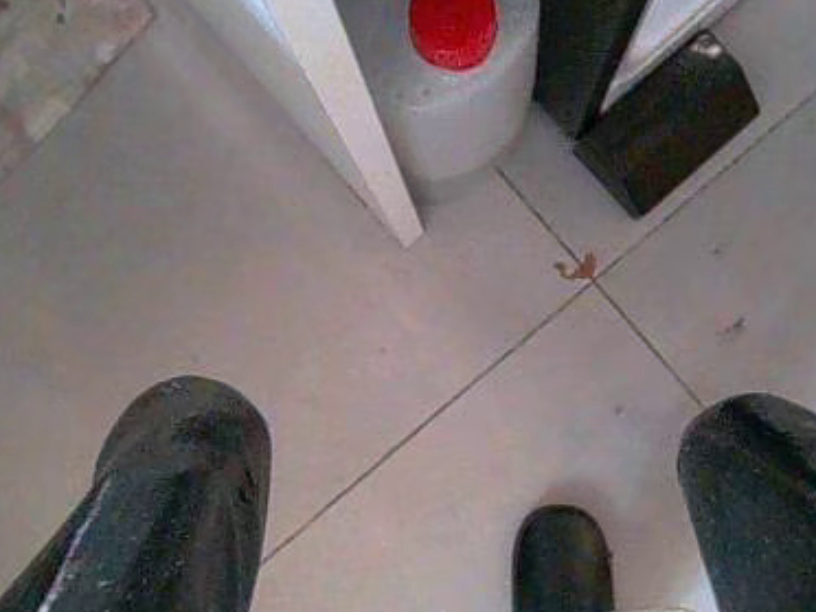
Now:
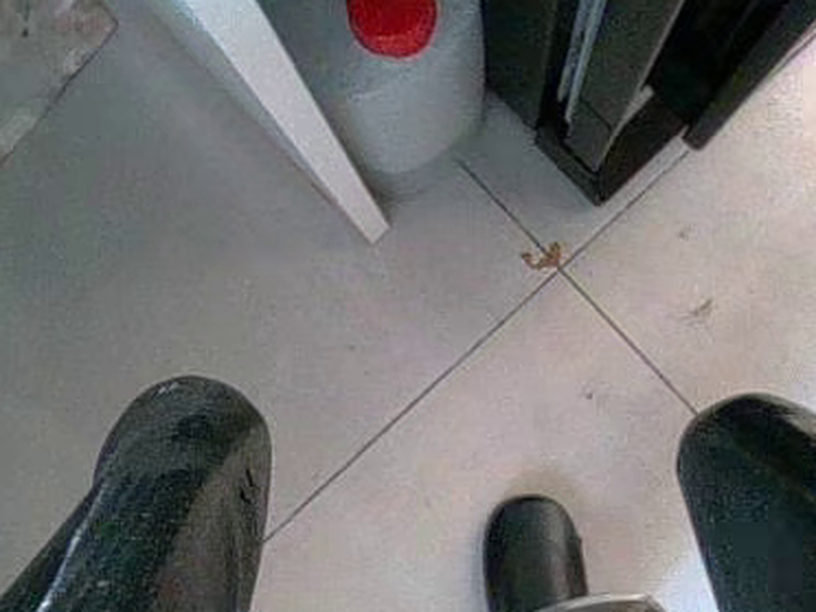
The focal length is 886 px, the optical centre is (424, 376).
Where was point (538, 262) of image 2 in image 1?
[572, 272]
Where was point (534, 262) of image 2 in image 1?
[568, 272]
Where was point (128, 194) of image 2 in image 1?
[160, 187]
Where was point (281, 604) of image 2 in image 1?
[302, 605]
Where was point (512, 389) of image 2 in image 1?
[541, 399]
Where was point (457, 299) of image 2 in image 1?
[489, 307]
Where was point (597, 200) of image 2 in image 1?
[635, 213]
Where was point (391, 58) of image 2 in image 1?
[448, 70]
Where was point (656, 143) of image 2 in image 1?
[695, 161]
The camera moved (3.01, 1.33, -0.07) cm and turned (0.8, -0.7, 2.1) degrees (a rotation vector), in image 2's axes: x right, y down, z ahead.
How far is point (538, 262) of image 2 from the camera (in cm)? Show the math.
Same point in image 1: (572, 272)
Lens distortion: small
With the camera's turn undone = (572, 272) rotated by (-0.8, 0.7, -2.1) degrees = (579, 279)
Shift in x = 579 - 538 = 41 px
Pixels from centre = 579 - 424 = 155 px
Depth = (focal length * move right - pixels from centre * move ahead) / shift = (886 * 3.01 - 155 * (-0.07)) / 41 = (2666.86 - (-10.85)) / 41 = 2677.71 / 41 = 65.3 cm
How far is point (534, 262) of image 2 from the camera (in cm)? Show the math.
Same point in image 1: (568, 272)
Lens distortion: small
With the camera's turn undone = (568, 272) rotated by (-0.8, 0.7, -2.1) degrees = (575, 279)
Shift in x = 575 - 534 = 41 px
Pixels from centre = 575 - 424 = 151 px
Depth = (focal length * move right - pixels from centre * move ahead) / shift = (886 * 3.01 - 151 * (-0.07)) / 41 = (2666.86 - (-10.57)) / 41 = 2677.43 / 41 = 65.3 cm
